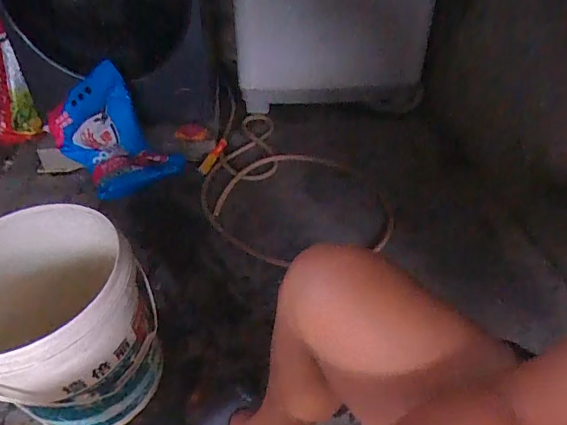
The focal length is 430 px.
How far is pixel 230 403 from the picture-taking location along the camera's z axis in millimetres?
799

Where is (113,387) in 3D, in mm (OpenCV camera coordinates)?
(-290, 300, 731)

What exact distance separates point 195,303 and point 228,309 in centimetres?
8.1

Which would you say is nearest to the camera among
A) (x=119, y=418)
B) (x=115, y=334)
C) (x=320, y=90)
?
(x=115, y=334)

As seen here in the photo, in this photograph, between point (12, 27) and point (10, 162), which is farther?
point (10, 162)

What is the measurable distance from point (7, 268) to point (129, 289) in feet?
0.93

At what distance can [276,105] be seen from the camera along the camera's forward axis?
1727 millimetres

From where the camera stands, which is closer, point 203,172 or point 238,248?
point 238,248

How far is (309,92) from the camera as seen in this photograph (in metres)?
1.67

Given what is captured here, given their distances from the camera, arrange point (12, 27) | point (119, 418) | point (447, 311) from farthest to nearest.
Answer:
point (12, 27) → point (119, 418) → point (447, 311)

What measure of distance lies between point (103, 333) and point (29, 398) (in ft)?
0.47

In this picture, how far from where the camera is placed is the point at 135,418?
0.84m

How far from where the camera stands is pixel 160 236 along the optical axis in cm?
113.5

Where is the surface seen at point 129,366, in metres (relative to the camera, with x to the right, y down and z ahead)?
(-0.272, 0.273, 0.758)

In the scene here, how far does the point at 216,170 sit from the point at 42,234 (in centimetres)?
58.5

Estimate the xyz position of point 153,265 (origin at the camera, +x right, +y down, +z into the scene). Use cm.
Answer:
(-32.5, 13.3, 107.3)

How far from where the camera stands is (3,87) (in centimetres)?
131.7

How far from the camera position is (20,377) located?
61.0cm

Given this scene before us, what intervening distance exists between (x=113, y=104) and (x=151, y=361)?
28.42 inches

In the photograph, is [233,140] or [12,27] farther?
[233,140]

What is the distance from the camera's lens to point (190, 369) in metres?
0.91

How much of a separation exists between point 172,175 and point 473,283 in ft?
3.12

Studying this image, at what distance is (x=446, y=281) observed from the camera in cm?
127.9
